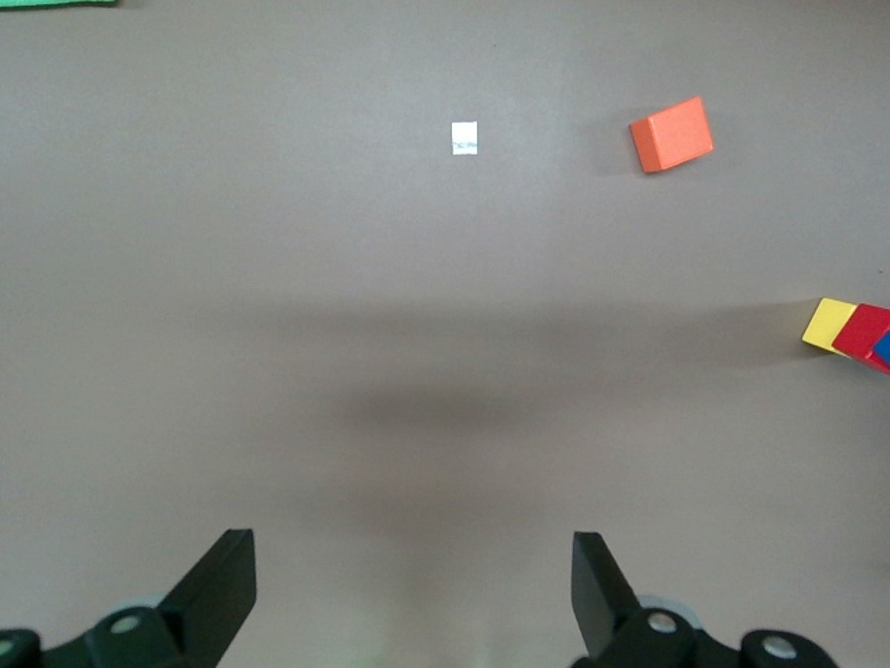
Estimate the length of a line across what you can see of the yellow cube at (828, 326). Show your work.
True size ≈ 5.2 cm
Edges: (824, 348), (835, 299)
Size in the image = √((835 − 824)² + (348 − 299)²) = 50 px
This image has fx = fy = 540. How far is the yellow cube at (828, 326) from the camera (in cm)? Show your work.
Distance from the camera = focal length × true size ÷ size in the image = 540 × 5.2 ÷ 50 = 56.2 cm
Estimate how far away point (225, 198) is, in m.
0.531
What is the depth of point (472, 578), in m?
0.643
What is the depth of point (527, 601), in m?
0.653
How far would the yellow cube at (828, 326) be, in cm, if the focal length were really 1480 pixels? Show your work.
Distance from the camera = focal length × true size ÷ size in the image = 1480 × 5.2 ÷ 50 = 153.9 cm
